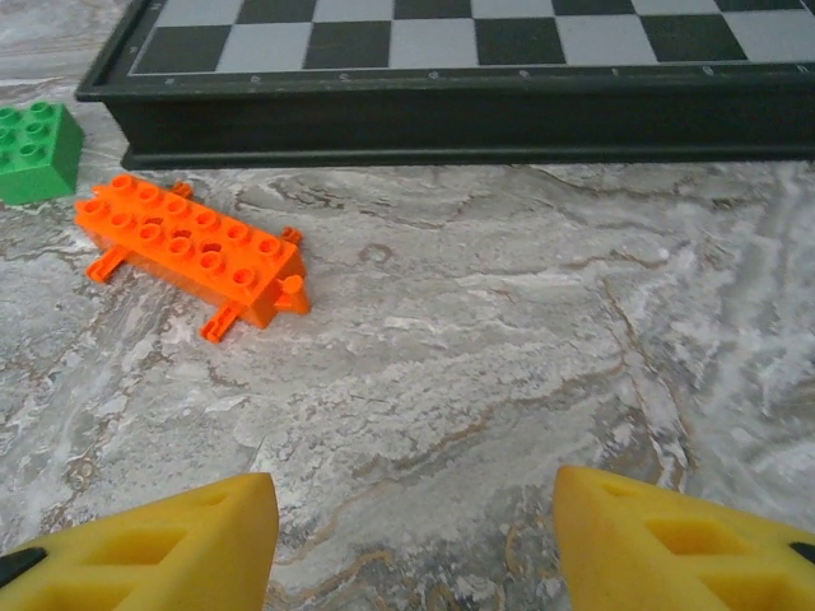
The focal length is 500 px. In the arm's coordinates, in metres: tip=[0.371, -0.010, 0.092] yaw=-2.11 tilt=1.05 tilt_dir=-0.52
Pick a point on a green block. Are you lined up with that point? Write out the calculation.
Green block: pixel (41, 136)
Where the gripper would land if lowered straight down: (422, 556)
Gap right in the image ≈ -0.178 m
Gap up in the image ≈ 0.179 m
Image right, in the arm's axes = (cos(yaw), sin(yaw)) = (cos(-2.11), sin(-2.11)) = (-0.513, -0.858)
Image up, in the arm's axes = (-sin(yaw), cos(yaw)) = (0.858, -0.513)
Move = gap right · image right + gap up · image up = -0.178 · (-0.513, -0.858) + 0.179 · (0.858, -0.513) = (0.245, 0.061) m
Target = tip + move = (0.371, -0.010) + (0.245, 0.061) = (0.616, 0.051) m
Length of the move = √(0.245² + 0.061²) = 0.252 m
Lined up (within 0.02 m)? 0.252 ≥ 0.02, so no
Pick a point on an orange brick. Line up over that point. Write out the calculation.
Orange brick: pixel (247, 270)
Where the gripper would land if lowered straight down: (422, 556)
Gap right in the image ≈ -0.063 m
Gap up in the image ≈ 0.094 m
Image right, in the arm's axes = (cos(yaw), sin(yaw)) = (cos(-2.11), sin(-2.11)) = (-0.513, -0.858)
Image up, in the arm's axes = (-sin(yaw), cos(yaw)) = (0.858, -0.513)
Move = gap right · image right + gap up · image up = -0.063 · (-0.513, -0.858) + 0.094 · (0.858, -0.513) = (0.113, 0.006) m
Target = tip + move = (0.371, -0.010) + (0.113, 0.006) = (0.484, -0.004) m
Length of the move = √(0.113² + 0.006²) = 0.113 m
Already lined up (within 0.02 m)? 0.113 ≥ 0.02, so no
